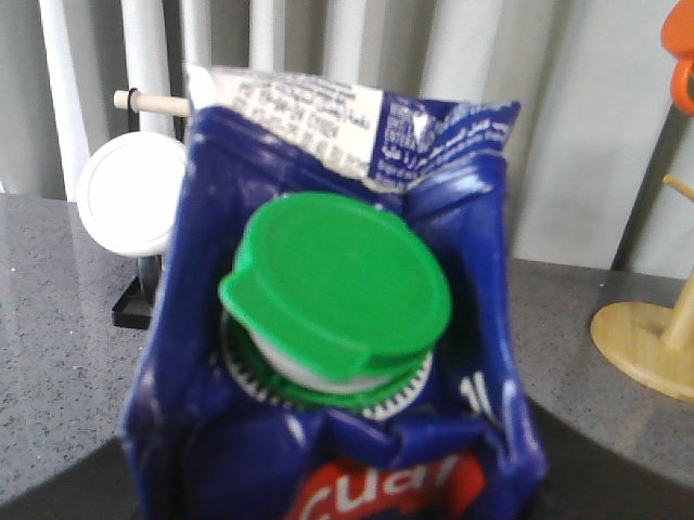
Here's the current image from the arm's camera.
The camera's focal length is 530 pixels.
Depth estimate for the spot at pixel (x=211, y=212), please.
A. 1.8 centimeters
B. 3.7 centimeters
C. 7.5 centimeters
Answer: C
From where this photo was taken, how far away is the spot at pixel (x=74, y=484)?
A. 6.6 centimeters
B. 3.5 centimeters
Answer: A
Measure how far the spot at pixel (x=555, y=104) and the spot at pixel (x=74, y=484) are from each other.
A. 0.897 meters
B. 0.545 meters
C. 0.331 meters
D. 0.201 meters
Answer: B
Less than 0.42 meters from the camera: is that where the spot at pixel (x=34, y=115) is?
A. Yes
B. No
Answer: B
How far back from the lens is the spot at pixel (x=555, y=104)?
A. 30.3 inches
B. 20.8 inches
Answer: B
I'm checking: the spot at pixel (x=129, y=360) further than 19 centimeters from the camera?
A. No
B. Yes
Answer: B
